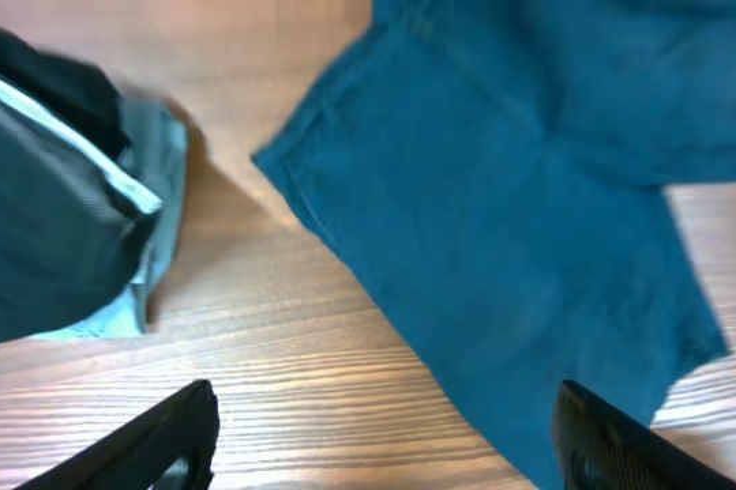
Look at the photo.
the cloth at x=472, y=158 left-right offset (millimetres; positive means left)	-79
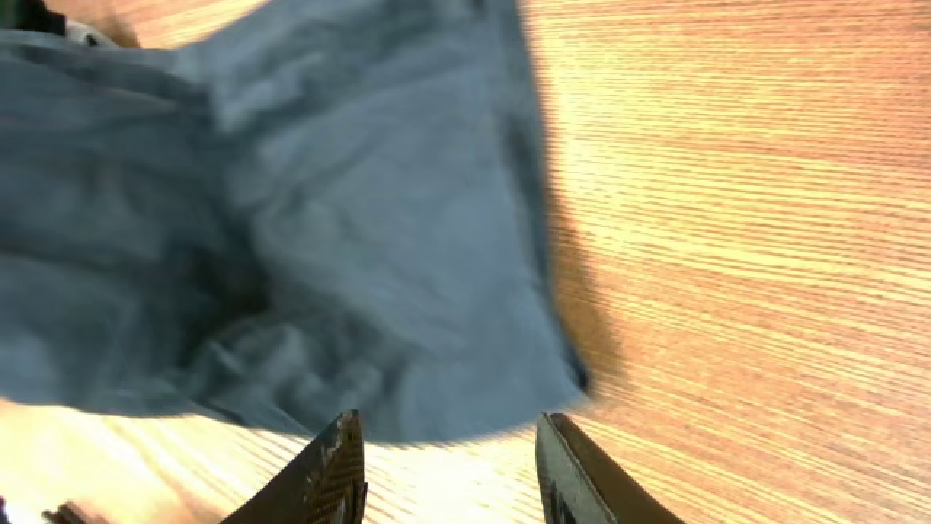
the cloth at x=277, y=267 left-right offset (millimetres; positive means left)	130
